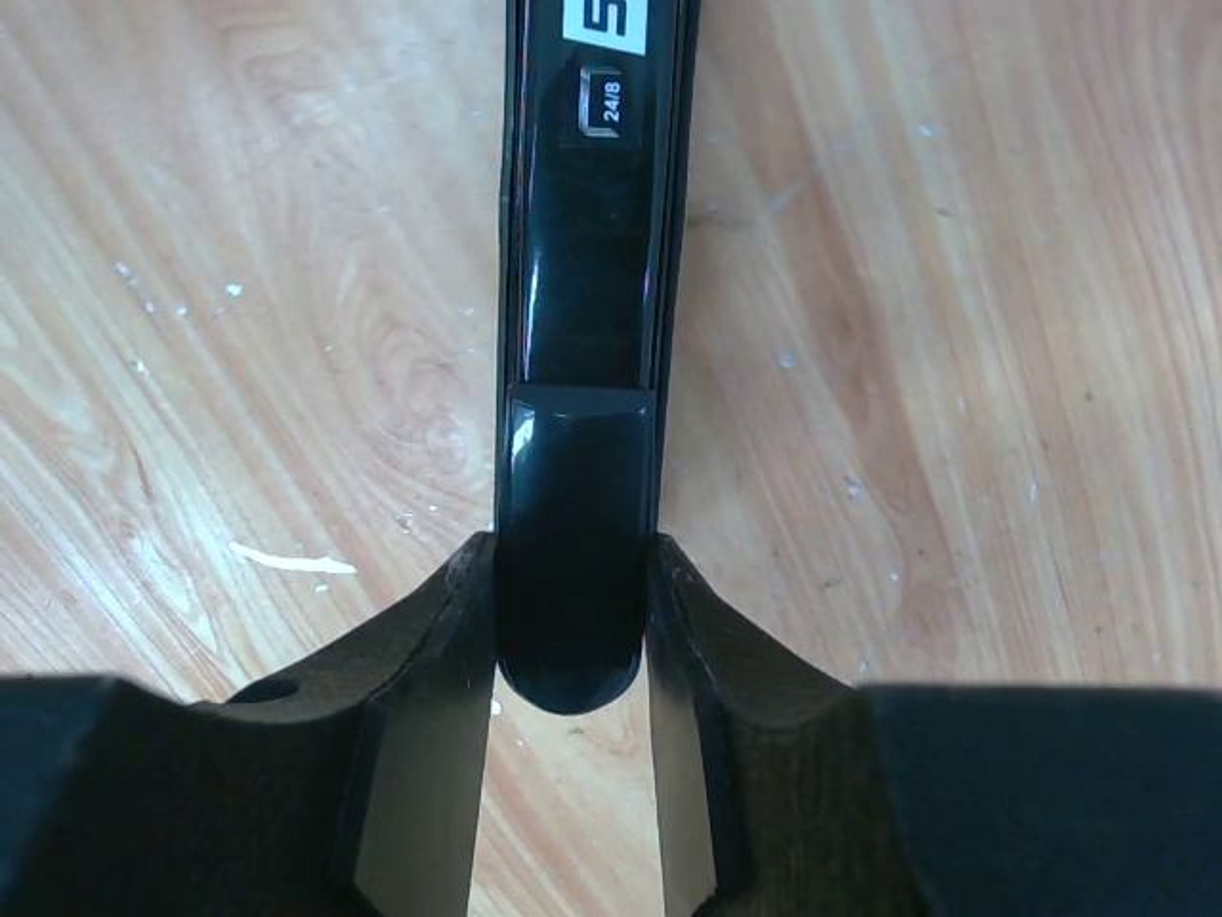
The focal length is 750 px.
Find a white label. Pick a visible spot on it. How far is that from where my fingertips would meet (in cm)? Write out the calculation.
Where the fingertips would meet: at (573, 551), depth ~ 14.9 cm
White label: at (608, 27), depth ~ 11.5 cm
Forward = object depth - fingertip depth = 11.5 - 14.9 = -3.4 cm
Right of the fingertips ~ 0.7 cm
Down from the fingertips ~ -8.6 cm
Distance = sqrt(forward**2 + right**2 + down**2) = sqrt((-3.4)**2 + 0.7**2 + (-8.6)**2) = 9.3 cm
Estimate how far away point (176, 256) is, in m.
0.171
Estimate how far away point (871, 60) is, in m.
0.152
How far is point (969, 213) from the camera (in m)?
0.163
